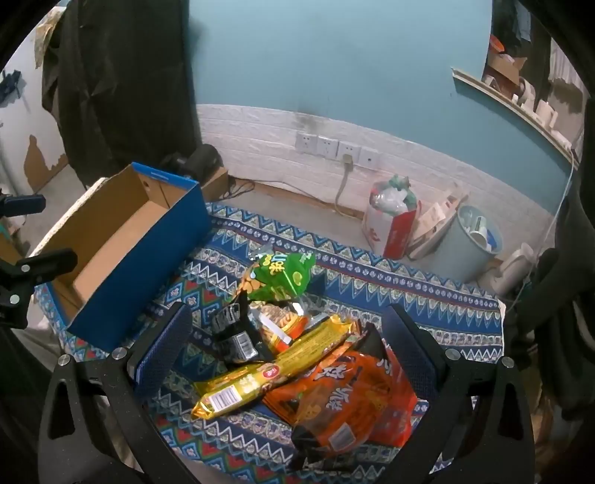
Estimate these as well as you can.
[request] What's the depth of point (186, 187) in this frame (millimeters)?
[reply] ~368 millimeters
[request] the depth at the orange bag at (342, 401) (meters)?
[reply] ~0.17 meters
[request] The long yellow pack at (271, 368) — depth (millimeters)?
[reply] ~230 millimeters
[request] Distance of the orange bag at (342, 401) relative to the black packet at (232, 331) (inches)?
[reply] ~6 inches
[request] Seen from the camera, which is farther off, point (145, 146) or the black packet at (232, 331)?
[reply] point (145, 146)
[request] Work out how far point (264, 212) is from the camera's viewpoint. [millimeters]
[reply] ~1045 millimeters
